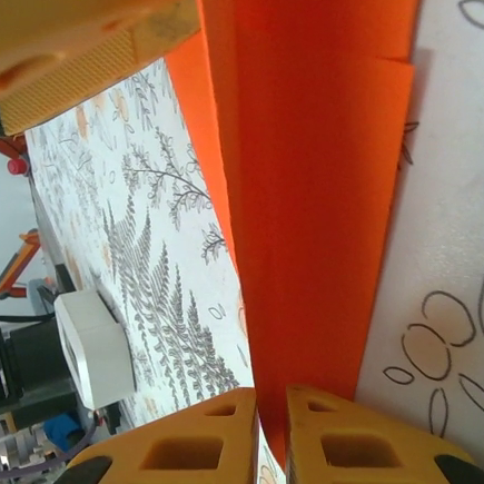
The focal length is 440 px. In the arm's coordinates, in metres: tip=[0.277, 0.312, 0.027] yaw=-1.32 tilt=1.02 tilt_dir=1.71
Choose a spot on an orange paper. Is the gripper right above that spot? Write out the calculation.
Orange paper: at (294, 80)
Going straight down, the gripper lands at: (318, 386)
Offset right in the picture ≈ -0.001 m
Offset up in the picture ≈ 0.065 m
Picture right, in the arm's axes = (cos(yaw), sin(yaw)) = (cos(-1.32), sin(-1.32)) = (0.248, -0.969)
Picture up, in the arm's axes = (-sin(yaw), cos(yaw)) = (0.969, 0.248)
Move = offset right × picture right + offset up × picture up = -0.001 × (0.248, -0.969) + 0.065 × (0.969, 0.248) = (0.063, 0.017) m
Target = tip + move = (0.277, 0.312) + (0.063, 0.017) = (0.340, 0.329) m
Length of the move = √(0.063² + 0.017²) = 0.065 m
Lined up (within 0.02 m)? 0.065 ≥ 0.02, so no
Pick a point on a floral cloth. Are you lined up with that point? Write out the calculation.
Floral cloth: at (120, 186)
Going straight down, the gripper lands at: (318, 386)
Offset right in the picture ≈ -0.145 m
Offset up in the picture ≈ 0.020 m
Picture right, in the arm's axes = (cos(yaw), sin(yaw)) = (cos(-1.32), sin(-1.32)) = (0.248, -0.969)
Picture up, in the arm's axes = (-sin(yaw), cos(yaw)) = (0.969, 0.248)
Move = offset right × picture right + offset up × picture up = -0.145 × (0.248, -0.969) + 0.020 × (0.969, 0.248) = (-0.017, 0.145) m
Target = tip + move = (0.277, 0.312) + (-0.017, 0.145) = (0.260, 0.457) m
Length of the move = √((-0.017)² + 0.145²) = 0.146 m
Lined up (within 0.02 m)? 0.146 ≥ 0.02, so no
